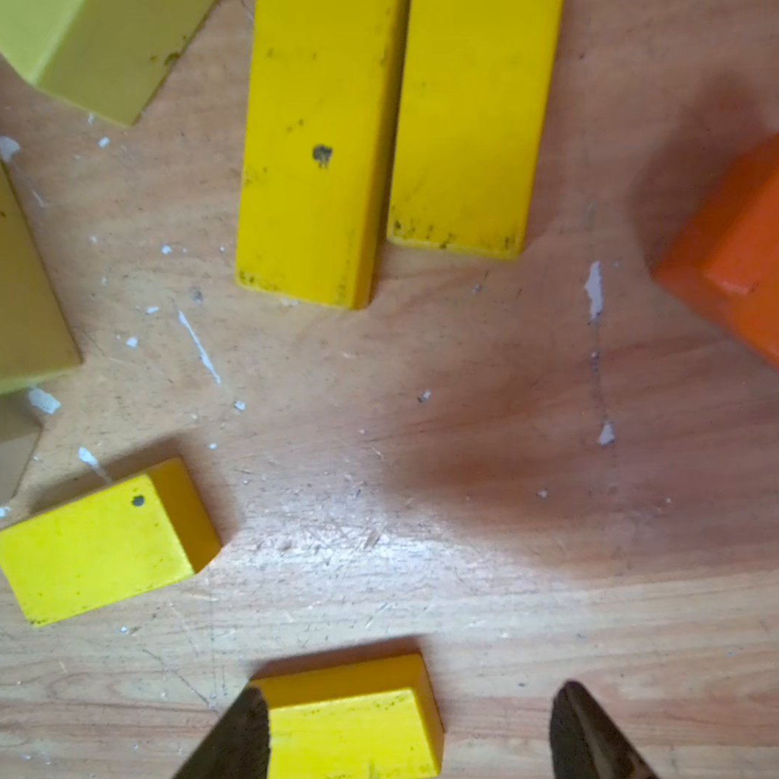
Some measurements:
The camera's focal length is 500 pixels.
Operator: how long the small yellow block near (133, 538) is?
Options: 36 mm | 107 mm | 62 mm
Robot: 62 mm
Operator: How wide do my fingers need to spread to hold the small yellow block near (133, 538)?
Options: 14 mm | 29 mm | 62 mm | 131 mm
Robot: 29 mm
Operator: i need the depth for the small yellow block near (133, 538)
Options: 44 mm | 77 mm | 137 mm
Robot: 137 mm
